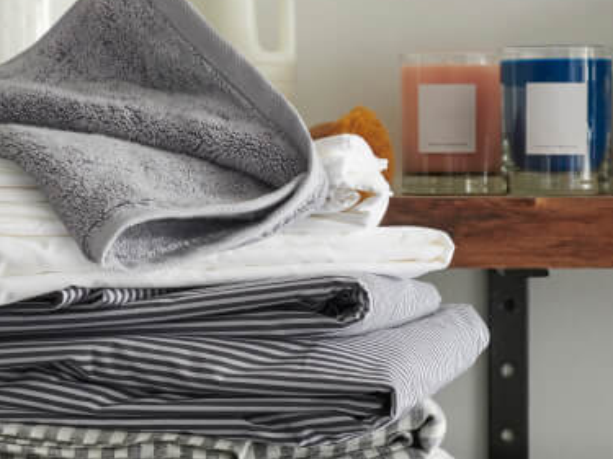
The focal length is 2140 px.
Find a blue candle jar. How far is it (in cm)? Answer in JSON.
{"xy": [556, 118], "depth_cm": 144.1}
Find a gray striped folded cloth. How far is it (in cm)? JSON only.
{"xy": [149, 379], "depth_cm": 113.7}
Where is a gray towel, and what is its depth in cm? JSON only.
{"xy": [138, 124], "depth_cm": 117.9}
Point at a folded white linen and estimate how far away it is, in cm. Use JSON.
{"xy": [64, 267], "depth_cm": 112.3}
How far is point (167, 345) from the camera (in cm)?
113.1
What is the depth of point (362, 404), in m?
1.14
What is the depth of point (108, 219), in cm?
109.4
